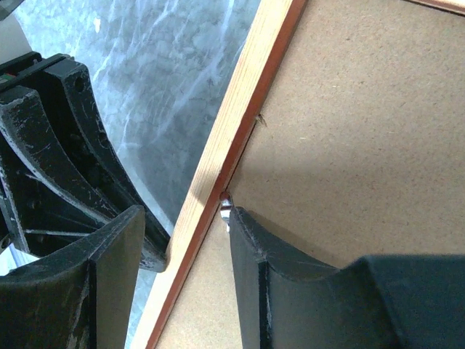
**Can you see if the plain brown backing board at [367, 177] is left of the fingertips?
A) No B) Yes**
A

